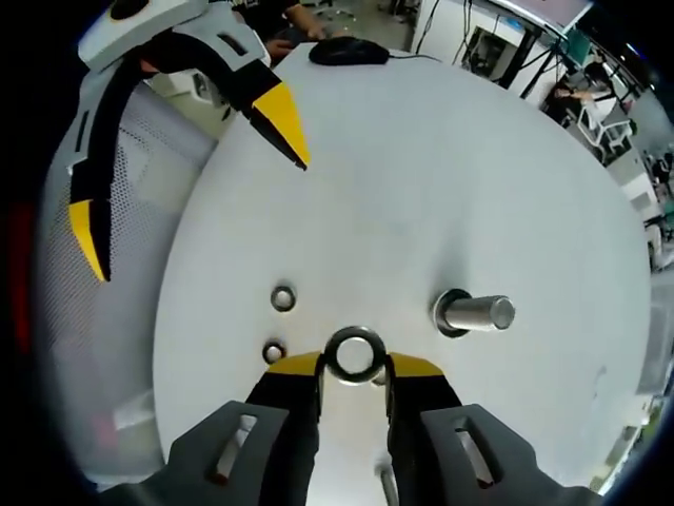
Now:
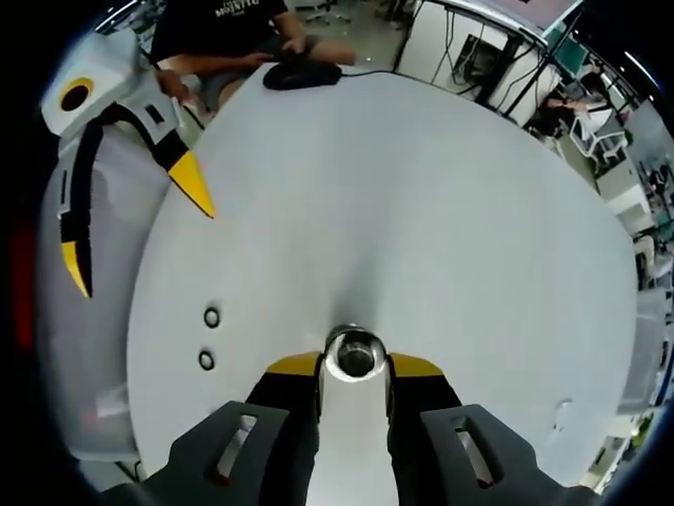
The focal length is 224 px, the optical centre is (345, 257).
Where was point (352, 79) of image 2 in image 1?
[398, 61]
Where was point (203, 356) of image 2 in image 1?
[271, 348]
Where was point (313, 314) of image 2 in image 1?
[408, 284]
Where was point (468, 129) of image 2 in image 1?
[507, 113]
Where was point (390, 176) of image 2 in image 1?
[457, 150]
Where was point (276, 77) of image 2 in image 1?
[321, 53]
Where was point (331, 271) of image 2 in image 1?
[421, 238]
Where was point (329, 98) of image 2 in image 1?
[379, 77]
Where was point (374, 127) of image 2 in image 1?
[431, 105]
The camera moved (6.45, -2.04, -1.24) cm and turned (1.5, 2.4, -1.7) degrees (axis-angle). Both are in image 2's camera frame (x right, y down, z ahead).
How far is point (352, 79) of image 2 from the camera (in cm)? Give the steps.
Same point in image 1: (398, 61)
Lens distortion: too large to triangulate
Depth by eye: about 25.0 cm
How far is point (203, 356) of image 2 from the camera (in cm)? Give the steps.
Same point in image 1: (271, 348)
Lens distortion: too large to triangulate
Depth by eye: about 15.8 cm
